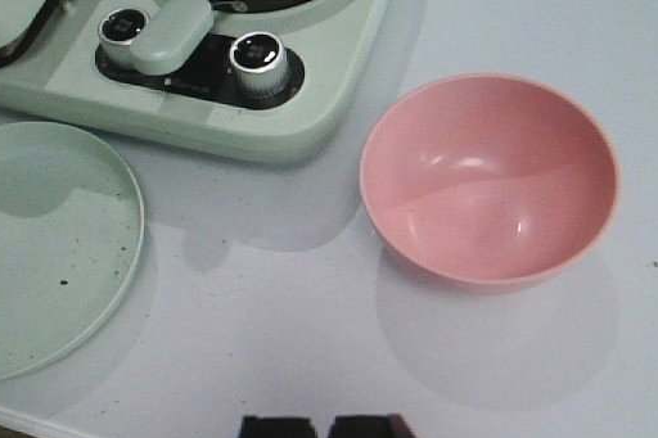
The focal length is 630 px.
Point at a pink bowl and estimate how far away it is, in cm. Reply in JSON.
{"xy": [489, 174], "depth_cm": 38.0}
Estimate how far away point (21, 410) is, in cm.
36.5
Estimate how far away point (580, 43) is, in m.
0.447
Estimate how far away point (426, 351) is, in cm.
35.9
